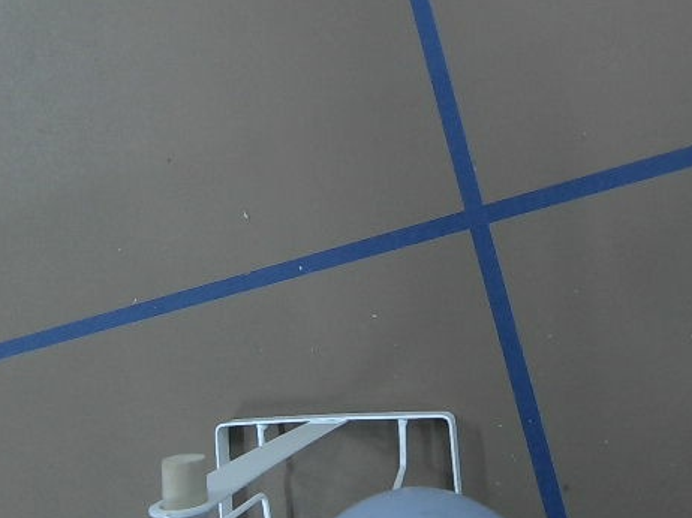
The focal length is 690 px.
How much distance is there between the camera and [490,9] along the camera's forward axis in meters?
0.367

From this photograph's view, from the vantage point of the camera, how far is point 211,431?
39.8cm

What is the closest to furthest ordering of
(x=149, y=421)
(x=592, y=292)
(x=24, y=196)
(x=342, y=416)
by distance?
(x=592, y=292) → (x=342, y=416) → (x=149, y=421) → (x=24, y=196)

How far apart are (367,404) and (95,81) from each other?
0.836ft

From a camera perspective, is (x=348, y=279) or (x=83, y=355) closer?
(x=348, y=279)

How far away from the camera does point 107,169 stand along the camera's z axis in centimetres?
42.6

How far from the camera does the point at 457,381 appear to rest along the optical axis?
0.361 meters

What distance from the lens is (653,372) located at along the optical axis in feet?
1.098

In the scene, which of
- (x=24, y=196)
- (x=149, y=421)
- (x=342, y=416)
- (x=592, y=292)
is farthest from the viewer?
(x=24, y=196)

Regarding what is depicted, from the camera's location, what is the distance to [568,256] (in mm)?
349

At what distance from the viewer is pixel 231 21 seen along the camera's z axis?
1.340ft

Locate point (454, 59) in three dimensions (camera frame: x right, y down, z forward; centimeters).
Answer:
(5.8, -10.6, 37.1)

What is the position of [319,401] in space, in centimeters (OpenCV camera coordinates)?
(-1.4, 7.9, 38.1)

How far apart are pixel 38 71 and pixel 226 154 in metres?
0.141

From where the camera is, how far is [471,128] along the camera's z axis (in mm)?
367

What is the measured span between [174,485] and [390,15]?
275 millimetres

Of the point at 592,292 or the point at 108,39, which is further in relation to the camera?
the point at 108,39

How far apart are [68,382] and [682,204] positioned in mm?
359

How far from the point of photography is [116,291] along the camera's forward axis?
0.419 metres

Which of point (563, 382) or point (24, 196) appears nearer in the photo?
point (563, 382)

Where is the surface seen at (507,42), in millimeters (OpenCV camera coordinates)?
(84, -113, 364)

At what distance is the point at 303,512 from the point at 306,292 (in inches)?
4.78

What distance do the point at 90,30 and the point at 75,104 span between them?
0.149ft
